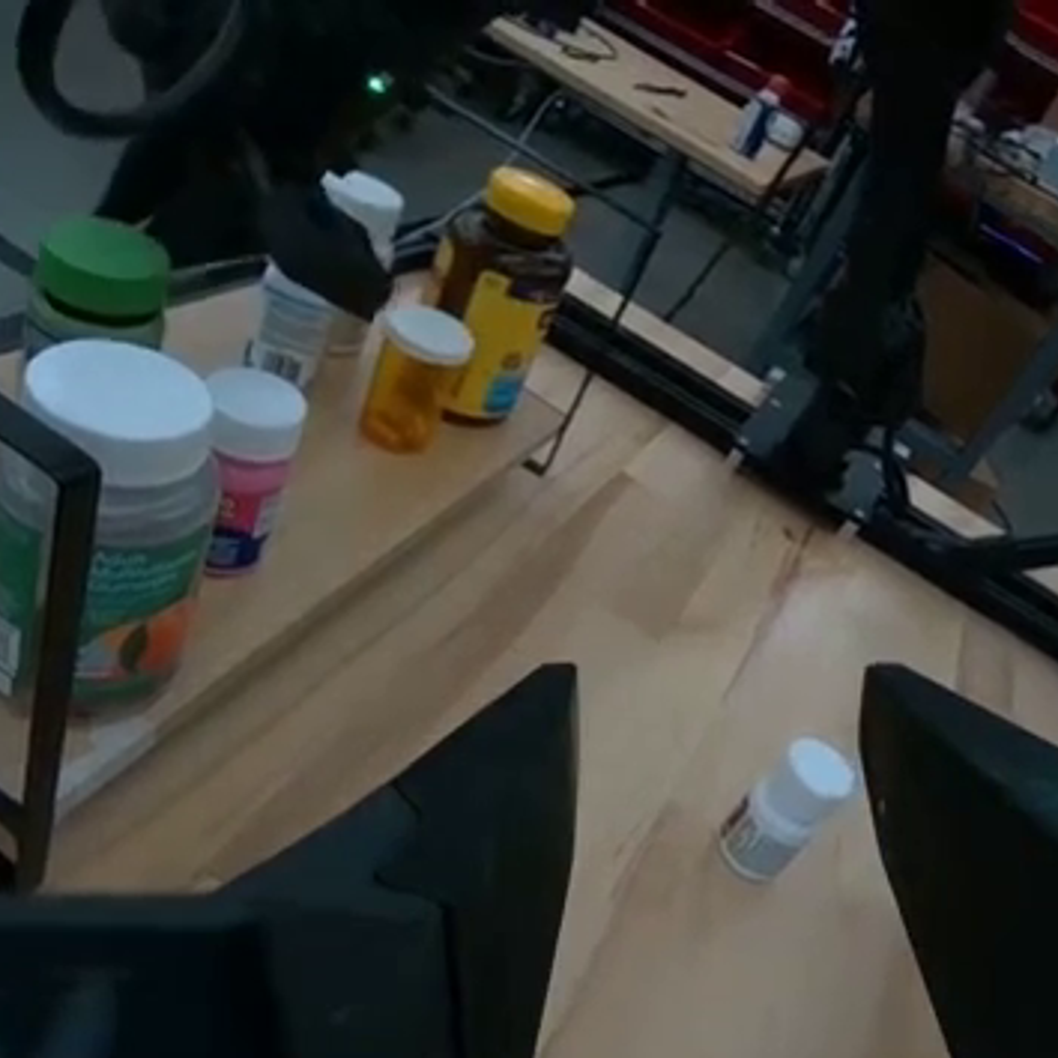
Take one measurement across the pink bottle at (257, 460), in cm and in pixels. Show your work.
Actual size: about 8.2 cm
Edge pixels: (257, 372), (257, 566)
Size in the image = 566 - 372 = 194 px
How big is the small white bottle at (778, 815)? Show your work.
Actual size: about 7.7 cm
Edge pixels: (729, 867), (836, 754)
Size in the image = sqrt((836 - 729)^2 + (867 - 754)^2) = 156 px
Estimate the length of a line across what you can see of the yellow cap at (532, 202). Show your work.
Actual size: about 4.7 cm
Edge pixels: (488, 180), (568, 220)
Size in the image = sqrt((568 - 488)^2 + (220 - 180)^2) = 89 px
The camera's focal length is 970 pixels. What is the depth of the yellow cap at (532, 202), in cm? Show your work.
Depth = focal length * actual size / size in the image = 970 * 4.7 / 89 = 51.2 cm
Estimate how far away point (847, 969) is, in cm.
44.5
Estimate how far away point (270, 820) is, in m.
0.378
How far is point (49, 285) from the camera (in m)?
0.361
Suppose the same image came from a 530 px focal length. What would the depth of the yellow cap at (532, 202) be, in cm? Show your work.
Depth = focal length * actual size / size in the image = 530 * 4.7 / 89 = 28.0 cm
